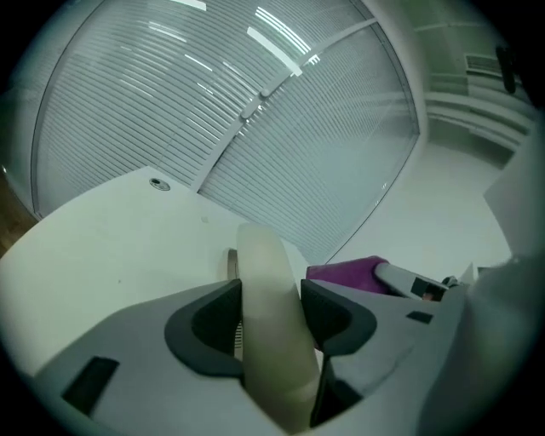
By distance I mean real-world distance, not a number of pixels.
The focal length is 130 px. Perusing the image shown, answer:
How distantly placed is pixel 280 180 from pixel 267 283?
1.708 ft

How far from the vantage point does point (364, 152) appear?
2.037 feet

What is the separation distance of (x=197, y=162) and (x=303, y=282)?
0.51m

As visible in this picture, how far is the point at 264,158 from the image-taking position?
19.46 inches

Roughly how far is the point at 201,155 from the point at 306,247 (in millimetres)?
796

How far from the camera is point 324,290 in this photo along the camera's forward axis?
0.07 metres

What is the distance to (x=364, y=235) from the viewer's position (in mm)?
892

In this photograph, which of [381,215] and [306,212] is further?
[381,215]

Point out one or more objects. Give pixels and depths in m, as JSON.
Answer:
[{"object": "handset", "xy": [271, 324], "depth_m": 0.072}]

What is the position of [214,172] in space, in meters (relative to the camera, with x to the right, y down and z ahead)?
(-0.235, -0.176, 0.455)

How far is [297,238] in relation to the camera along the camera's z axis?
78.3cm

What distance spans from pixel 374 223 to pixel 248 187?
3.177ft

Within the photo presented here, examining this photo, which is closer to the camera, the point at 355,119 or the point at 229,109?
the point at 229,109

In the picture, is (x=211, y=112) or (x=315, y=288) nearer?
(x=315, y=288)

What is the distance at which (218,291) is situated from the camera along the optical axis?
2.67 inches

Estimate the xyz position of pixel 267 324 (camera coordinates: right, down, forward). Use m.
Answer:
(-0.005, 0.072, 0.072)

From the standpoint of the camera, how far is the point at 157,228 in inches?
8.15

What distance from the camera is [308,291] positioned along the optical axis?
79 millimetres
